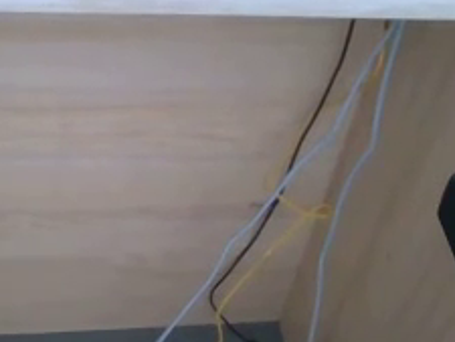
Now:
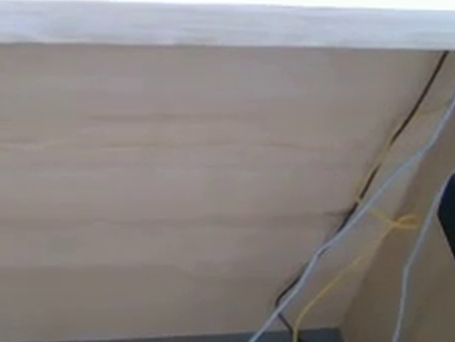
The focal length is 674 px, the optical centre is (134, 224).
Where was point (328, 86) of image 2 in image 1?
[233, 75]
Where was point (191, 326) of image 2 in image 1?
[127, 319]
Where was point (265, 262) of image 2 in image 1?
[194, 254]
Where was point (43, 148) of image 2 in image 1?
out of view
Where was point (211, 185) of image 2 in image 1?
[128, 175]
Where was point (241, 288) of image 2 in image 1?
[173, 280]
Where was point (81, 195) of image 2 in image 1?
out of view
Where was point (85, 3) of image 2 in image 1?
out of view
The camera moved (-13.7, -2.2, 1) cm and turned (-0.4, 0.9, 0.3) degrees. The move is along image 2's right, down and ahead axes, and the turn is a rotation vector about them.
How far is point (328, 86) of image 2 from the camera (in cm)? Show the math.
Match in image 1: (233, 75)
Lens distortion: small
Without the rotation = (233, 75) rotated by (0.4, -0.9, -0.3) degrees = (222, 70)
Shift in x = 222 - 328 = -106 px
Pixels from centre = 222 - 134 = 88 px
Depth = (focal length * move right - pixels from centre * move ahead) / shift = (674 * (-13.7) - 88 * 1) / (-106) = (-9233.8 - 88) / (-106) = -9321.8 / (-106) = 87.9 cm
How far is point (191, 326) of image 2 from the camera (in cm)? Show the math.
Match in image 1: (127, 319)
Lens distortion: small
Without the rotation = (127, 319) rotated by (0.4, -0.9, -0.3) degrees = (117, 314)
Shift in x = 117 - 191 = -74 px
Pixels from centre = 117 - 134 = -17 px
Depth = (focal length * move right - pixels from centre * move ahead) / shift = (674 * (-13.7) - (-17) * 1) / (-74) = (-9233.8 - (-17)) / (-74) = -9216.8 / (-74) = 124.6 cm
